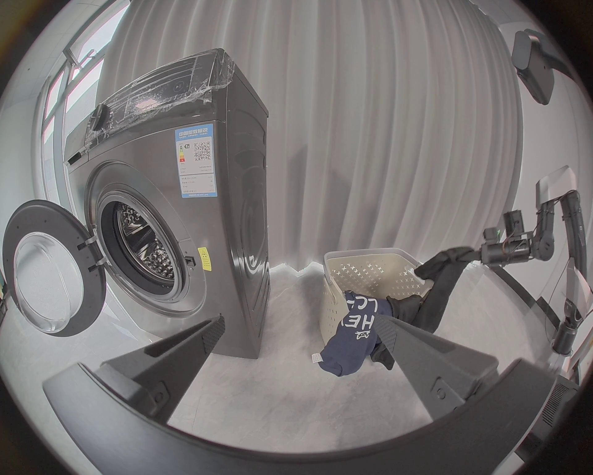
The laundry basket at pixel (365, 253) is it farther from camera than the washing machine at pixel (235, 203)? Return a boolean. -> True
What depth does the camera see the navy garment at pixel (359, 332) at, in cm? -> Roughly 35.1 cm
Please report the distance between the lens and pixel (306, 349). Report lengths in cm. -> Roughly 58.6 cm
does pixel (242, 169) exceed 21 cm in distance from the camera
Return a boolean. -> True
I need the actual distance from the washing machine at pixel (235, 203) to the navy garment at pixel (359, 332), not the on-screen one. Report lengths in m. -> Roughly 0.413 m
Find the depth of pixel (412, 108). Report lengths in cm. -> Roughly 57.9 cm
